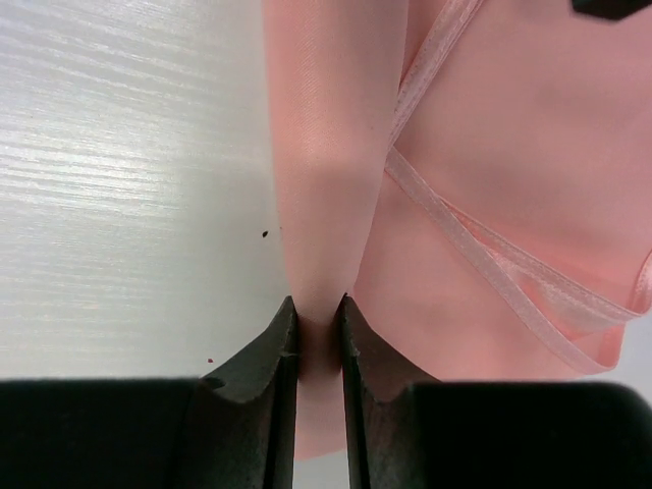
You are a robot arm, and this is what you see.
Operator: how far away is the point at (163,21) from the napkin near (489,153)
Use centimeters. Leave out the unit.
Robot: 11.9
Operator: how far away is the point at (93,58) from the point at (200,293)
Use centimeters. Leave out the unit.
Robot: 8.3
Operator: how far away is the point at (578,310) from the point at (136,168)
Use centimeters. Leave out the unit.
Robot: 19.8
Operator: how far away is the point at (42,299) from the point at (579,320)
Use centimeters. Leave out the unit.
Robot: 22.7
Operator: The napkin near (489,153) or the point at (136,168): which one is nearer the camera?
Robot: point at (136,168)
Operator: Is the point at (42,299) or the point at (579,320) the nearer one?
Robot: point at (42,299)
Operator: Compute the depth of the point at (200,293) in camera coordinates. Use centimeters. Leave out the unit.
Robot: 14.8
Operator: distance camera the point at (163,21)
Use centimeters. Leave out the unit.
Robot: 11.5
